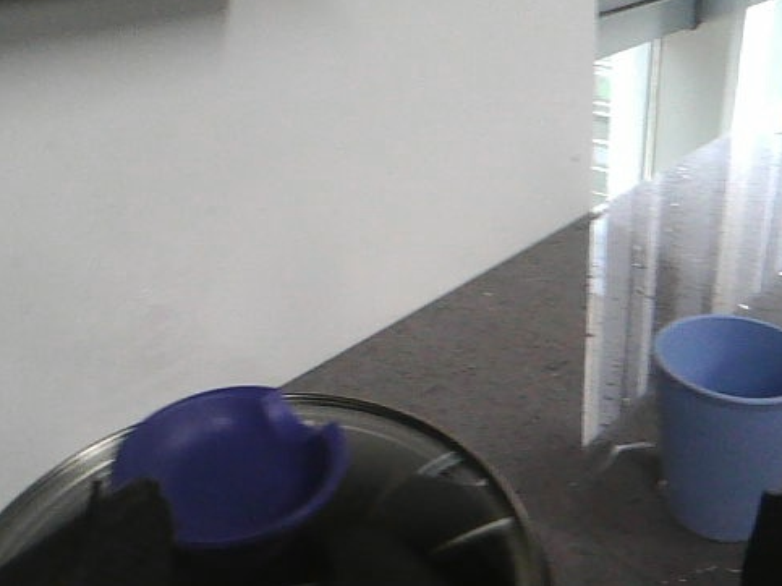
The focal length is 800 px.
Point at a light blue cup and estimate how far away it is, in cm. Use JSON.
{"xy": [739, 379], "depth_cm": 44.3}
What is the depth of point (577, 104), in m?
0.756
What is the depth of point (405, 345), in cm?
62.8
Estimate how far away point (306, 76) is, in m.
0.508
